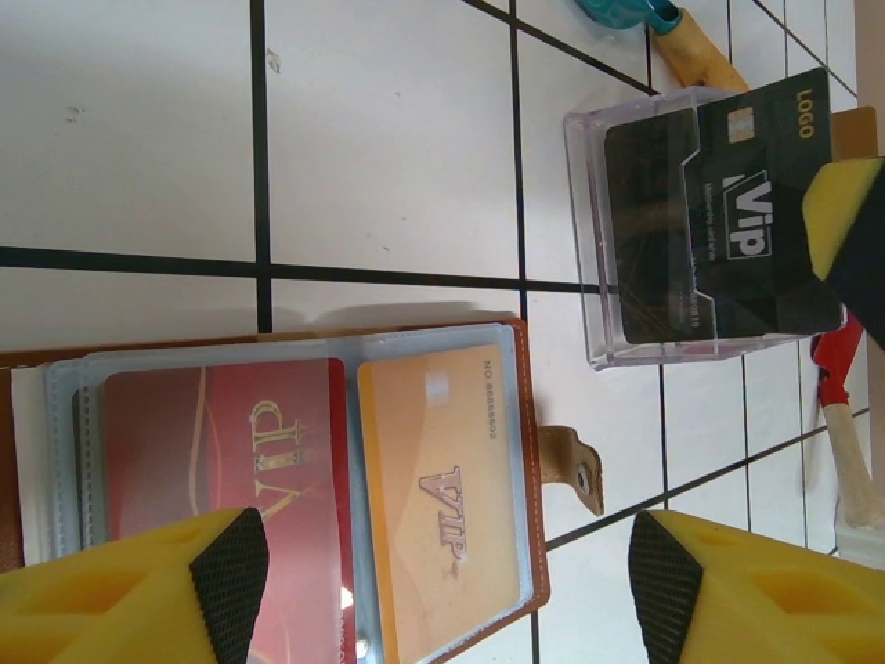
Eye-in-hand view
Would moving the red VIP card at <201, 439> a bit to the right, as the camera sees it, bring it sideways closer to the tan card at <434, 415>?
yes
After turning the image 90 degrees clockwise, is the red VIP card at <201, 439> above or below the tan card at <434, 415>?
above
